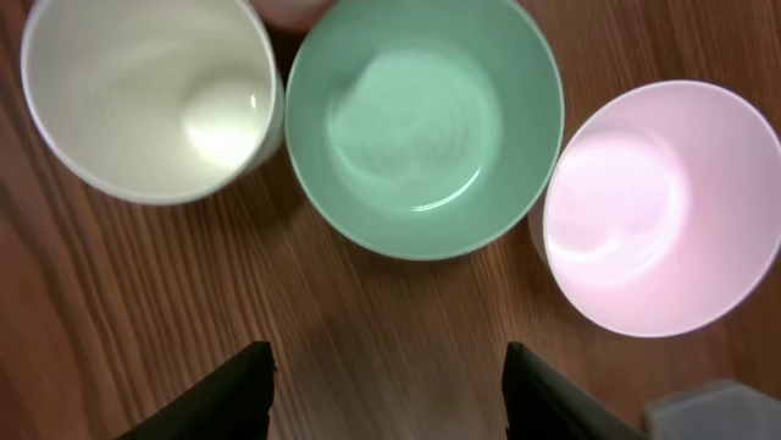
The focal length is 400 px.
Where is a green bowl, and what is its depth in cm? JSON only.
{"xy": [425, 122], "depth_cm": 21.3}
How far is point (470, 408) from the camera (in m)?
0.241
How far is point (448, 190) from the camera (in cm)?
22.1
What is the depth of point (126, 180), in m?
0.140
